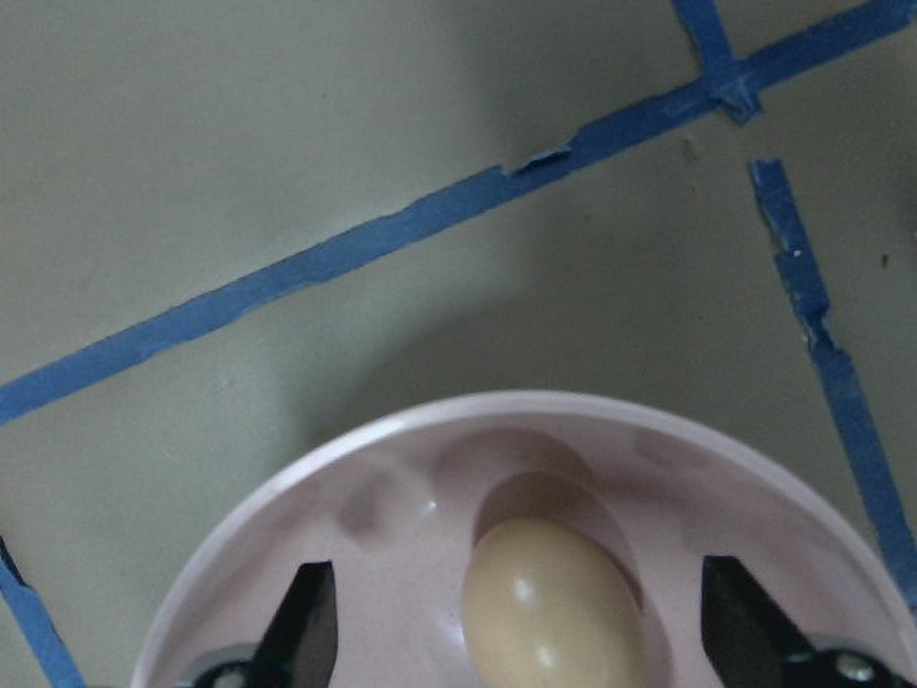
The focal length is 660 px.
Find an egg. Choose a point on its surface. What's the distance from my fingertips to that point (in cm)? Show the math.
Where the fingertips would meet: pixel (513, 584), depth ≈ 16.0 cm
Egg: pixel (549, 605), depth ≈ 15.6 cm
Forward = object depth - fingertip depth = 15.6 - 16.0 = -0.4 cm
Right of the fingertips ≈ 0.8 cm
Down from the fingertips ≈ 0.4 cm
Distance = √(forward² + right² + down²) = √((-0.4)² + 0.8² + 0.4²) = 1.0 cm
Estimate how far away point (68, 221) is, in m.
0.177
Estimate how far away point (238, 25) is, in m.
0.171
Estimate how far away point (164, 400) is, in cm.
18.3
